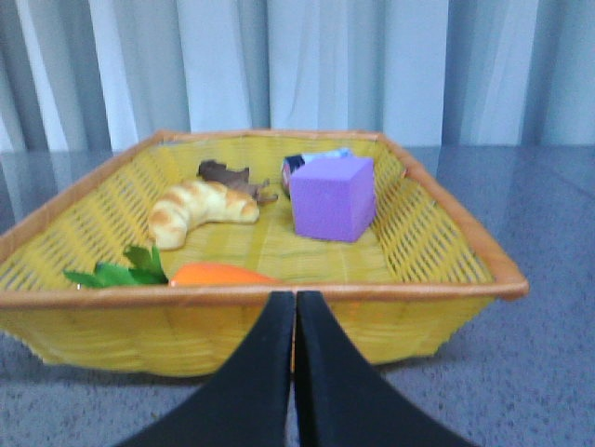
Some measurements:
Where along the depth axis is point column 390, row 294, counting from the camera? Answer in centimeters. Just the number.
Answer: 21
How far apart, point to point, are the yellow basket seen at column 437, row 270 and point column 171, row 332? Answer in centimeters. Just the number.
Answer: 16
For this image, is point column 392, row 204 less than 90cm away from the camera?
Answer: yes
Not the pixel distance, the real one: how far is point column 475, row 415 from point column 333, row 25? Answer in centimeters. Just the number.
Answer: 55
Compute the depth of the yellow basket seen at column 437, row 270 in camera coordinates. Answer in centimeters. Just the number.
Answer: 29
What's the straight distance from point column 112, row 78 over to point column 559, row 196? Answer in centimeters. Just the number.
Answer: 62
